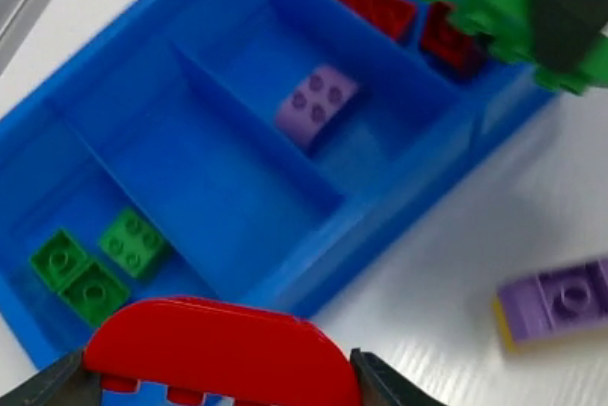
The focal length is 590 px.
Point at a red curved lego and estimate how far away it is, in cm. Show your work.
Pixel: (224, 350)
Endpoints: (95, 333), (357, 383)
Apparent size = √((357 − 95)² + (383 − 333)²) = 267 px
Actual size ≈ 5.9 cm
Distance = focal length × actual size / apparent size = 590 × 5.9 / 267 = 13.0 cm
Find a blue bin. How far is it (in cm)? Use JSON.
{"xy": [199, 156], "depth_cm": 40.1}
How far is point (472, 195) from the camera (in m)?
0.353
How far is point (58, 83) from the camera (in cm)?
34.3
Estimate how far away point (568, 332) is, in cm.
28.8
